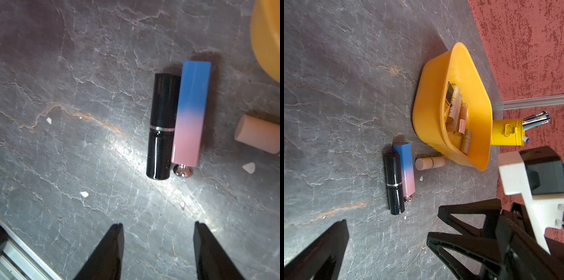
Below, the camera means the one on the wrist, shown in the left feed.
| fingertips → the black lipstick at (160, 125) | 2.7 in |
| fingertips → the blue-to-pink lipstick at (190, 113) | 2.9 in |
